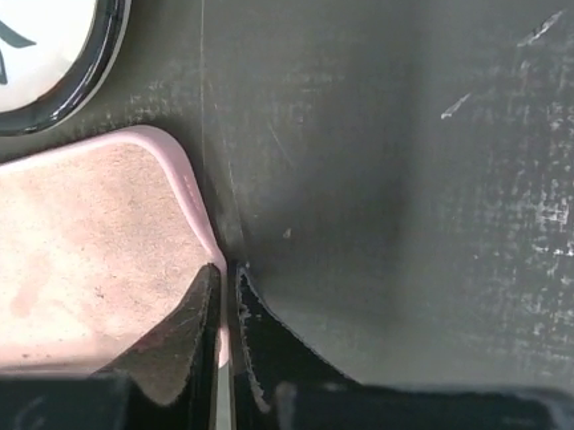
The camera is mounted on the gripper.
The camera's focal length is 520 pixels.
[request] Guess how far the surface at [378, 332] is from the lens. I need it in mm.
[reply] The surface at [378, 332] lies at roughly 146 mm from the camera.
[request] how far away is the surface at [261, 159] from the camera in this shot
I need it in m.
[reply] The depth of the surface at [261, 159] is 0.138 m.
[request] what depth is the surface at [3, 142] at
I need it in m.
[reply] The camera sees the surface at [3, 142] at a depth of 0.157 m.
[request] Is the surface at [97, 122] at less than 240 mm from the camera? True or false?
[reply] true
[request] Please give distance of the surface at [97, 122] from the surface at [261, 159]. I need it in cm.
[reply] Going straight from the surface at [97, 122] to the surface at [261, 159] covers 5.0 cm.
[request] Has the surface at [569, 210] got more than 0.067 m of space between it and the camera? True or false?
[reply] true
